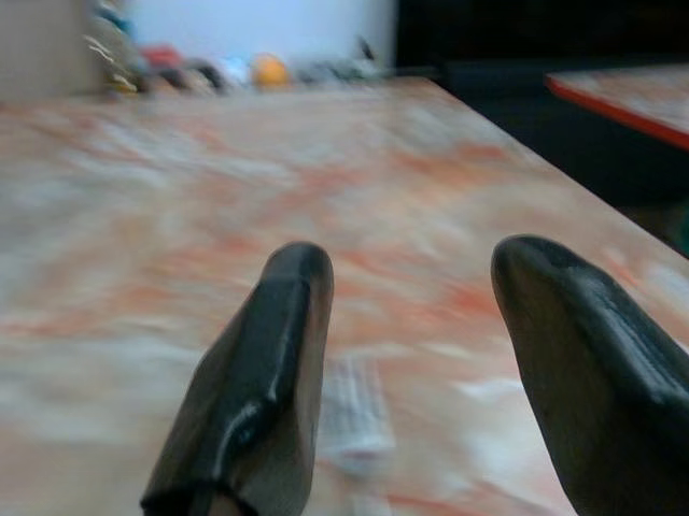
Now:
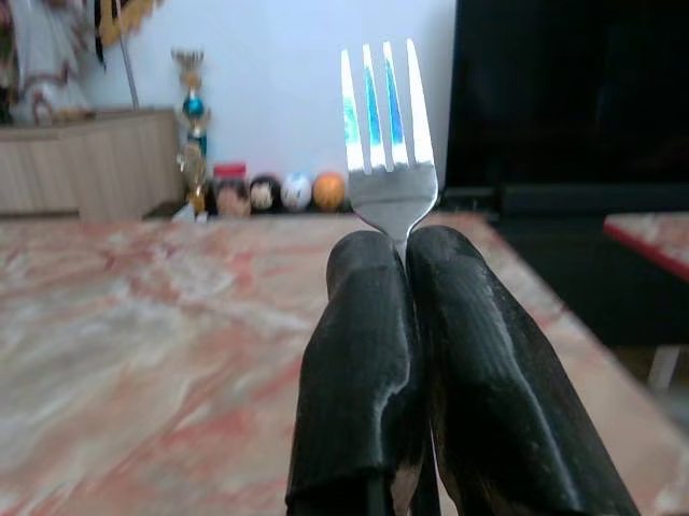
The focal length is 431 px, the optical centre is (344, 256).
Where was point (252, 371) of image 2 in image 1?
[242, 206]
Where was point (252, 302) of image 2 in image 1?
[223, 156]
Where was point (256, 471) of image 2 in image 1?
hidden
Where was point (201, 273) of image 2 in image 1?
[159, 137]
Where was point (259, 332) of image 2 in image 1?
[239, 178]
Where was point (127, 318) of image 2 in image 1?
[92, 177]
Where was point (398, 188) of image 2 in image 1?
moved
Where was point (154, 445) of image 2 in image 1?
[163, 265]
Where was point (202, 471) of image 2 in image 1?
[219, 277]
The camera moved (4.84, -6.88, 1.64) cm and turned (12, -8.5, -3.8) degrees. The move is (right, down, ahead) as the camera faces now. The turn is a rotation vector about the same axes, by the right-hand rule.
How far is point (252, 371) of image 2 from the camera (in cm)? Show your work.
In image 1: (242, 206)
Lens distortion: small
Without the rotation = (242, 206) rotated by (-12, 8.5, 3.8) degrees = (309, 292)
Disparity in y = 292 − 371 = -79 px
Pixels from centre = 292 − 256 = 36 px
Depth = (focal length × move down − pixels from centre × move ahead) / disparity = (431 × (-6.88) − 36 × 1.64) / (-79) = (-2965.28 − 59.04) / (-79) = -3024.32 / (-79) = 38.3 cm
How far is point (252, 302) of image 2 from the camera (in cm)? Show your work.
In image 1: (223, 156)
Lens distortion: small
Without the rotation = (223, 156) rotated by (-12, 8.5, 3.8) degrees = (296, 244)
Disparity in y = 244 − 302 = -58 px
Pixels from centre = 244 − 256 = -12 px
Depth = (focal length × move down − pixels from centre × move ahead) / disparity = (431 × (-6.88) − (-12) × 1.64) / (-58) = (-2965.28 − (-19.68)) / (-58) = -2945.6 / (-58) = 50.8 cm
